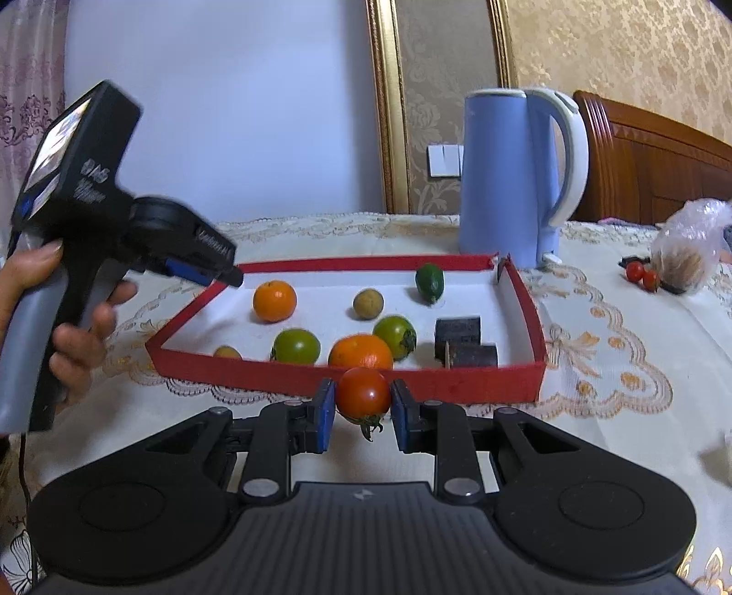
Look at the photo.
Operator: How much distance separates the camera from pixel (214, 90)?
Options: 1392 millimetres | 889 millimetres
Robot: 889 millimetres
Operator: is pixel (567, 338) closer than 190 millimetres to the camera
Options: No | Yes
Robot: No
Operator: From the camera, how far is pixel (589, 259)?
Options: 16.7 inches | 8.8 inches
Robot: 16.7 inches
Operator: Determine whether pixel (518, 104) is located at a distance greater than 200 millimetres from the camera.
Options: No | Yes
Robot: Yes
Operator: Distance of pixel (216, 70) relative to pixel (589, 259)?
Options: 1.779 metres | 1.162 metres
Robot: 1.162 metres
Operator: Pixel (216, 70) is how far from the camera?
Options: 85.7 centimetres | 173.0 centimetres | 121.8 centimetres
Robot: 85.7 centimetres
